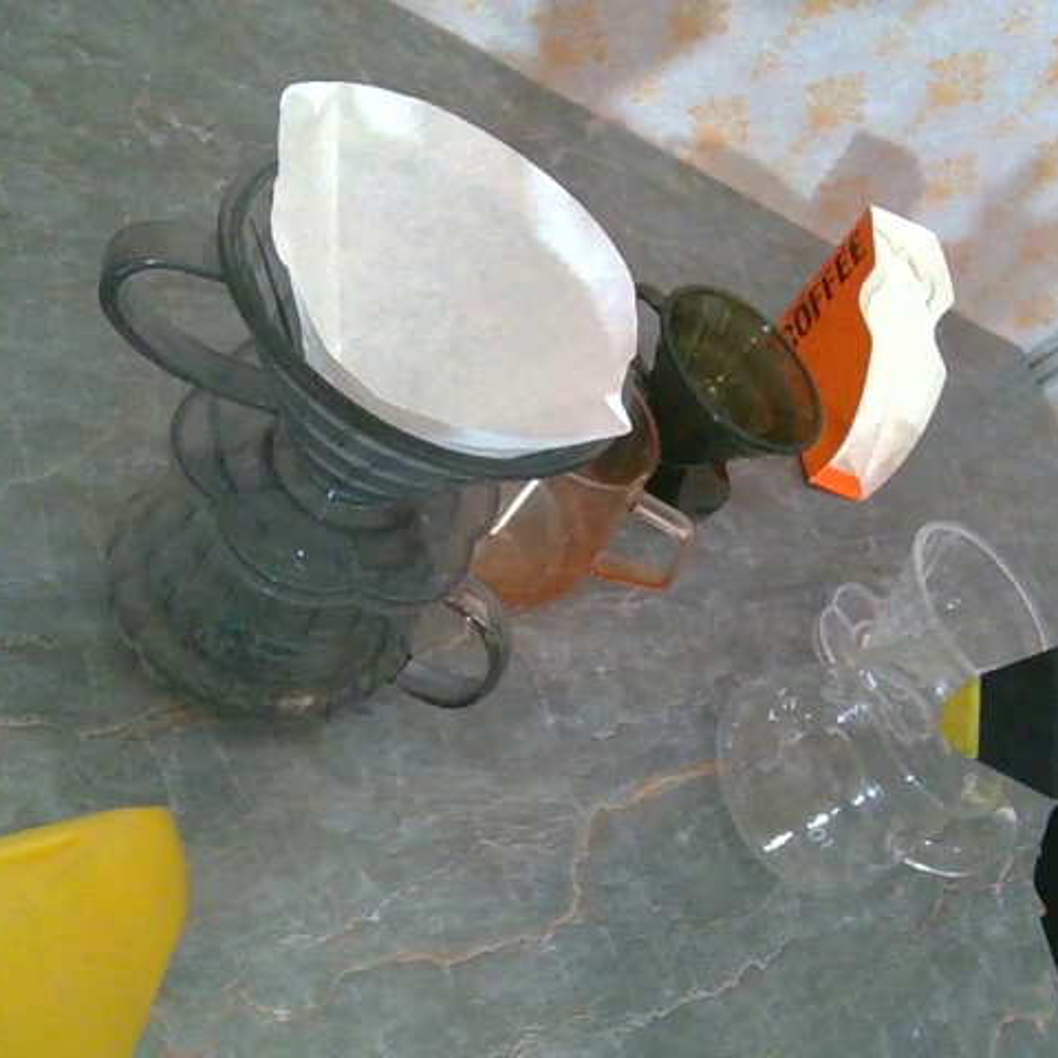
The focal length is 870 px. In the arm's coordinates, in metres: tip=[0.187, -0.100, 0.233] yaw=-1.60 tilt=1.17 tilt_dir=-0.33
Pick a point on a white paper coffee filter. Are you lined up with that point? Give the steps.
White paper coffee filter: at (463, 296)
Going straight down, the gripper lands at: (173, 1036)
Error right in the picture ≈ -0.010 m (measured parallel to the ground, though from here the point appears right of the landing spot)
Error up in the picture ≈ 0.129 m
Picture right, in the arm's axes = (cos(yaw), sin(yaw)) = (cos(-1.60), sin(-1.60)) = (-0.029, -1.000)
Picture up, in the arm's axes = (-sin(yaw), cos(yaw)) = (1.000, -0.029)
Move = error right × picture right + error up × picture up = -0.010 × (-0.029, -1.000) + 0.129 × (1.000, -0.029) = (0.129, 0.006) m
Target = tip + move = (0.187, -0.100) + (0.129, 0.006) = (0.316, -0.094) m
Distance to move = √(0.129² + 0.006²) = 0.129 m
Lined up (within 0.02 m)? 0.129 ≥ 0.02, so no
